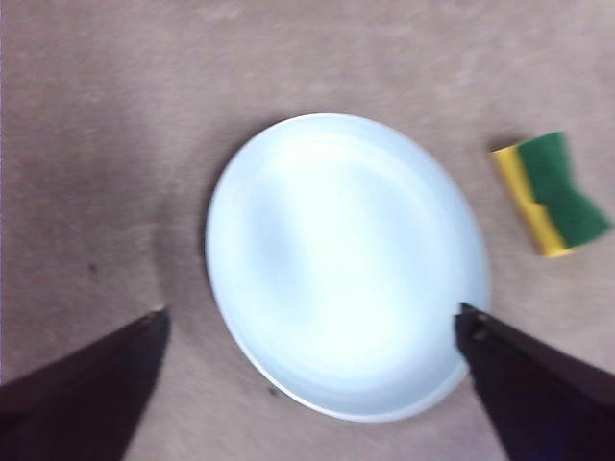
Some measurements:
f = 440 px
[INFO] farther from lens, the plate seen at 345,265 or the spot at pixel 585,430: plate seen at 345,265
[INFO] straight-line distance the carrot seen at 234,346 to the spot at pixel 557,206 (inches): carrot not found
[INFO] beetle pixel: not visible
